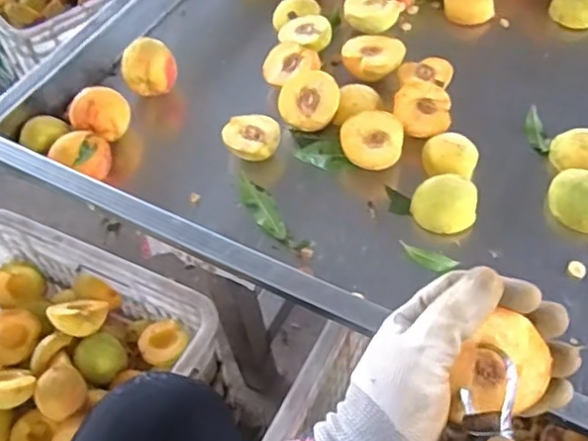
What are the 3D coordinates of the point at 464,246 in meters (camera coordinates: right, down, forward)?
(0.156, 0.023, 0.578)

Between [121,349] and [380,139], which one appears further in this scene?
[121,349]

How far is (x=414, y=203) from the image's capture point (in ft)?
1.96

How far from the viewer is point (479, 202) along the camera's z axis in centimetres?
59.7

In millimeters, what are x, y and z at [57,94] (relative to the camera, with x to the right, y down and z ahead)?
(-258, -137, 702)

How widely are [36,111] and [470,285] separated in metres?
0.54

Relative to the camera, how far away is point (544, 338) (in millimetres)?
324

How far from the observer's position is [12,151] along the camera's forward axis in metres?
0.60

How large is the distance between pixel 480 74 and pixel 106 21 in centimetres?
42.9

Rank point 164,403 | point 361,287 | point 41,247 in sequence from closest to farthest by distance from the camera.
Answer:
point 164,403, point 361,287, point 41,247

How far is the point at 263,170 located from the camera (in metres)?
0.67

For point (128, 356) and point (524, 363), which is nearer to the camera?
point (524, 363)

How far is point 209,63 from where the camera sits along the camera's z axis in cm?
76.1

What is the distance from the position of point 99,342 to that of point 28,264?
201 mm

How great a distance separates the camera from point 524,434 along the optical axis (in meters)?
0.81

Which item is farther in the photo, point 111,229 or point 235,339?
point 111,229

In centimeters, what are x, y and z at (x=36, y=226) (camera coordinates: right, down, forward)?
(-31.4, 0.7, 77.9)

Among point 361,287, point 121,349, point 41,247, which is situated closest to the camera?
point 361,287

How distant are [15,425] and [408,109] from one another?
539 millimetres

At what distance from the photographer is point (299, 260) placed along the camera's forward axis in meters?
0.58

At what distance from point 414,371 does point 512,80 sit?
494mm

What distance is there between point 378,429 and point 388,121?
15.41 inches

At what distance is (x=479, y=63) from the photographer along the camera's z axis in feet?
2.38
